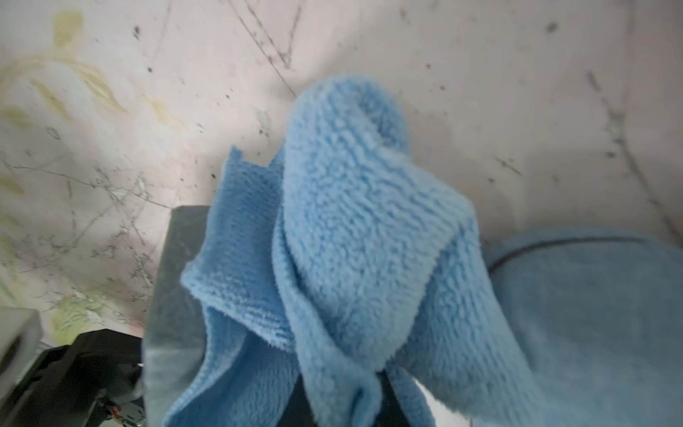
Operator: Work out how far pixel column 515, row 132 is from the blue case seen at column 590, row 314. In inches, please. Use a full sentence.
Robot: The blue case seen at column 590, row 314 lies at a distance from pixel column 515, row 132 of about 2.2 inches.
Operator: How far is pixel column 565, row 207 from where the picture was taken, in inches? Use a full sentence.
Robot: Along the camera's viewing axis, pixel column 565, row 207 is 3.4 inches out.
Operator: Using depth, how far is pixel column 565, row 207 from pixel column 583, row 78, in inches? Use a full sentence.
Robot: Measured in 3D, the distance from pixel column 565, row 207 to pixel column 583, row 78 is 1.6 inches.
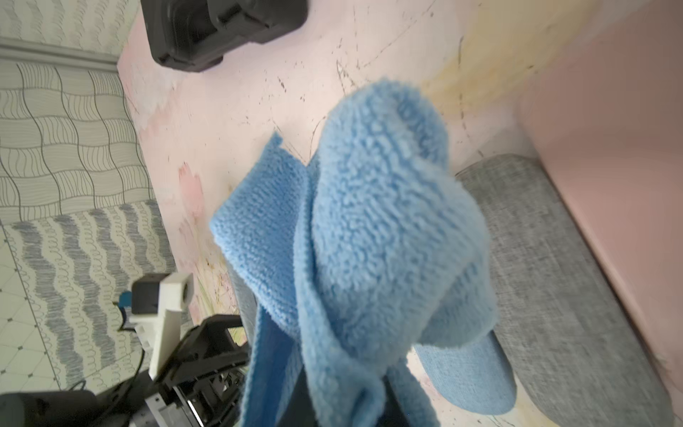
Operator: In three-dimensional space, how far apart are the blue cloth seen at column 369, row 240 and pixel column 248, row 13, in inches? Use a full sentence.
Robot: Taking depth into account, the blue cloth seen at column 369, row 240 and pixel column 248, row 13 are 9.0 inches apart.
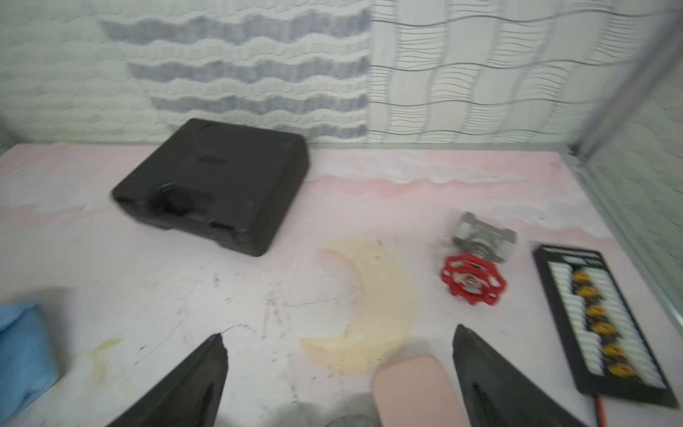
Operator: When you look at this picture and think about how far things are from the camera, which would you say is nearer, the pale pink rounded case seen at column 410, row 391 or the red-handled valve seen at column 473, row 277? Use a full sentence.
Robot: Checking the pale pink rounded case seen at column 410, row 391 against the red-handled valve seen at column 473, row 277, the one with less depth is the pale pink rounded case.
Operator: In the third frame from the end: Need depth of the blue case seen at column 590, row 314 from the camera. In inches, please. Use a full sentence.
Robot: Along the camera's viewing axis, the blue case seen at column 590, row 314 is 2.8 inches out.
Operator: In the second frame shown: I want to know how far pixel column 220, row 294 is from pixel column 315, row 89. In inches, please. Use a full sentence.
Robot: Taking depth into account, pixel column 220, row 294 and pixel column 315, row 89 are 18.0 inches apart.
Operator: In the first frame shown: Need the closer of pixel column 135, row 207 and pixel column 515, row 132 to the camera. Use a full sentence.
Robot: Between pixel column 515, row 132 and pixel column 135, row 207, the nearer to the camera turns out to be pixel column 515, row 132.
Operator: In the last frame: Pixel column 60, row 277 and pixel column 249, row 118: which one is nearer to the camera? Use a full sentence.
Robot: Between pixel column 60, row 277 and pixel column 249, row 118, the one that comes first in depth is pixel column 60, row 277.
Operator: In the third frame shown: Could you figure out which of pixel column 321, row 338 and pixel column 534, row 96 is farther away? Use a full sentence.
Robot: Checking pixel column 321, row 338 against pixel column 534, row 96, the farther from the camera turns out to be pixel column 534, row 96.
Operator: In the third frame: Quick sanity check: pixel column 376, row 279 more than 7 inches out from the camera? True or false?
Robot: true
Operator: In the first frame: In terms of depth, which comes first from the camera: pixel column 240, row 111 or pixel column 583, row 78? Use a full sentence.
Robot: Of pixel column 240, row 111 and pixel column 583, row 78, the shallower in depth is pixel column 583, row 78.
